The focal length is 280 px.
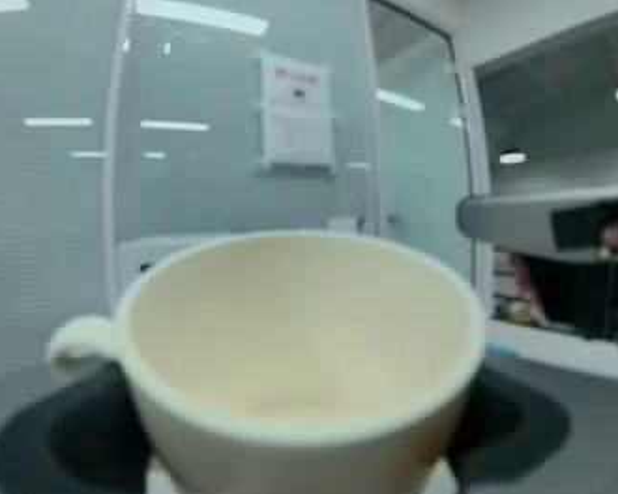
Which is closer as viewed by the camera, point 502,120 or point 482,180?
point 482,180

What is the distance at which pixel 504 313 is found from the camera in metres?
1.925

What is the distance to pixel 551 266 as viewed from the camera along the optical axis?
0.131 meters

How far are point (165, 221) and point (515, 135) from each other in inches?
205.56

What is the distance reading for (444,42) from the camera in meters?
1.593

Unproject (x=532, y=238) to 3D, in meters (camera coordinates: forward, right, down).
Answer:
(0.113, 0.103, -0.001)

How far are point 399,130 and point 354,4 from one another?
726mm

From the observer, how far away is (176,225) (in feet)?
2.770

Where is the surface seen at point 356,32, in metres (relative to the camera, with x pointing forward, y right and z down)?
(1.141, 0.250, -1.040)

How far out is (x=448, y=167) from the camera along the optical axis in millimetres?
1686

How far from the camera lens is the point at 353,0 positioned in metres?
1.119

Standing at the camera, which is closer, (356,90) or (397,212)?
(356,90)

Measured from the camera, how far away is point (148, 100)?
753 millimetres

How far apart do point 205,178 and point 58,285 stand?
572 millimetres

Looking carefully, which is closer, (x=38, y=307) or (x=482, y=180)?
(x=38, y=307)

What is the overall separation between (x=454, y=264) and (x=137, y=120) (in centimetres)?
190.8

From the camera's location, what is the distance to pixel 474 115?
5.389 ft
